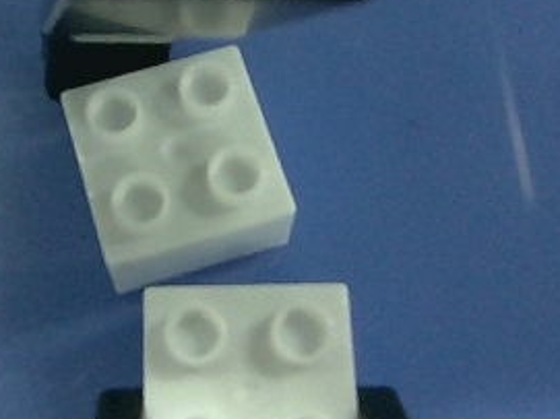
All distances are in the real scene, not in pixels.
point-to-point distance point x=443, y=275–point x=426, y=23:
50 mm.
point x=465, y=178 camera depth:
181 mm.
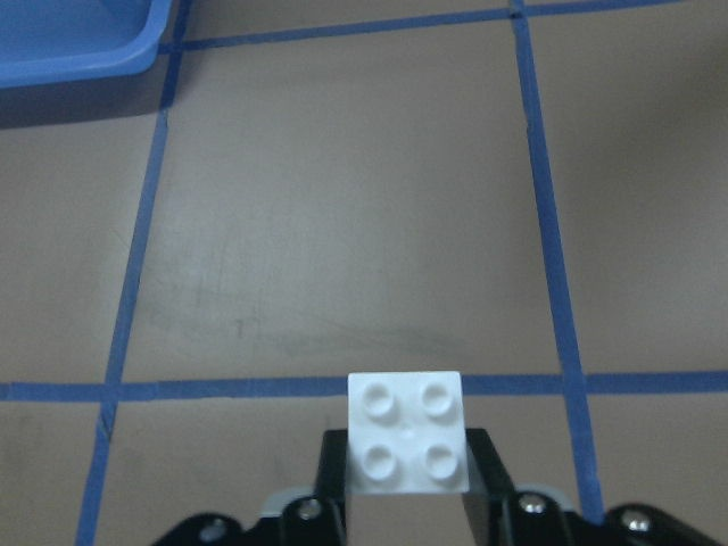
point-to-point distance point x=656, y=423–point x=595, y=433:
28 mm.
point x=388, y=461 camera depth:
142 mm.
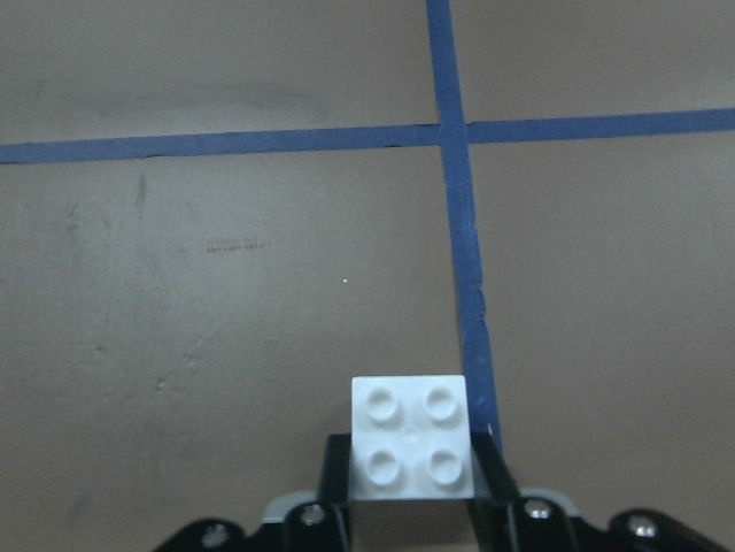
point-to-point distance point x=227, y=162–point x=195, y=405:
92 mm.
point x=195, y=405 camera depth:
172 mm.
